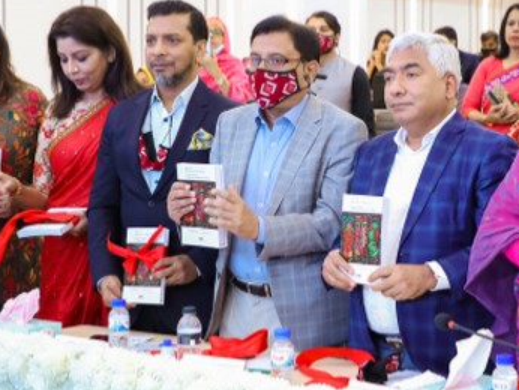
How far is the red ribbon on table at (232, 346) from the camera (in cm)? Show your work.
Opposite edges: (204, 352), (268, 344)
Physical size ≈ 16.2 cm
Size in pixels = √((268 − 204)² + (352 − 344)²) = 64 px
Focal length ≈ 1140 px
Distance = focal length × physical size / size in pixels = 1140 × 16.2 / 64 = 288.6 cm
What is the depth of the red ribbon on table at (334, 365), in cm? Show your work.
Opposite edges: (295, 361), (373, 361)
Physical size ≈ 19.2 cm
Size in pixels = 373 − 295 = 78 px
Distance = focal length × physical size / size in pixels = 1140 × 19.2 / 78 = 280.6 cm
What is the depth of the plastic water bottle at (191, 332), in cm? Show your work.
Opposite edges: (189, 306), (190, 353)
Physical size ≈ 12.4 cm
Size in pixels = √((190 − 189)² + (353 − 306)²) = 47 px
Distance = focal length × physical size / size in pixels = 1140 × 12.4 / 47 = 300.8 cm
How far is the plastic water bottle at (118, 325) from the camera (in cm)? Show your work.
Opposite edges: (119, 297), (118, 346)
Physical size ≈ 13.0 cm
Size in pixels = √((119 − 118)² + (346 − 297)²) = 49 px
Distance = focal length × physical size / size in pixels = 1140 × 13.0 / 49 = 302.4 cm
